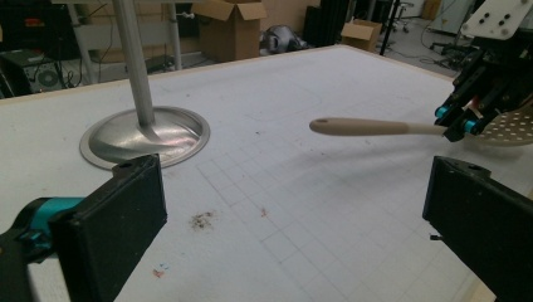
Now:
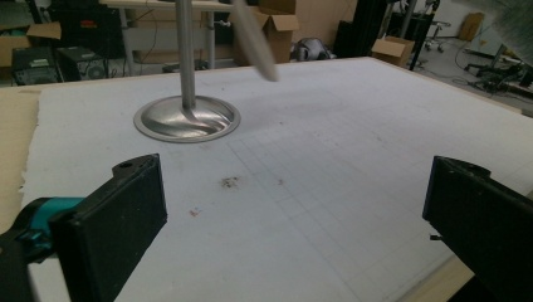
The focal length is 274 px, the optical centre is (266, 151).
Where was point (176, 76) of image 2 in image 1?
[129, 84]
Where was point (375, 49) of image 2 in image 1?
[344, 33]
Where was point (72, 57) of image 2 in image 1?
[16, 62]
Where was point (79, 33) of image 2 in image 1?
[24, 33]
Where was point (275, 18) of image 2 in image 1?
[241, 6]
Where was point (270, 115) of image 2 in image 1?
[244, 123]
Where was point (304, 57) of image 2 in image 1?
[274, 46]
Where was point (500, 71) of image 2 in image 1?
[463, 48]
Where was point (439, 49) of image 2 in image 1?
[404, 30]
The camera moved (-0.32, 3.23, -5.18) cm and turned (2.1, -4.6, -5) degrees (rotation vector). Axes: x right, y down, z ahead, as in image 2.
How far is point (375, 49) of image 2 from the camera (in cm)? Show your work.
Same point in image 1: (344, 33)
Lens distortion: small
With the camera's turn undone = (344, 33) rotated by (-2.1, 4.6, 5) degrees = (377, 50)
Shift in x = 377 - 375 = 2 px, too small to triangulate
Estimated depth ≈ 261.9 cm
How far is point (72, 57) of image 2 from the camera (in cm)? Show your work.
Same point in image 1: (16, 62)
Lens distortion: small
With the camera's turn undone = (16, 62) rotated by (-2.1, 4.6, 5) degrees = (64, 59)
Shift in x = 64 - 72 = -8 px, too small to triangulate
Estimated depth ≈ 148.1 cm
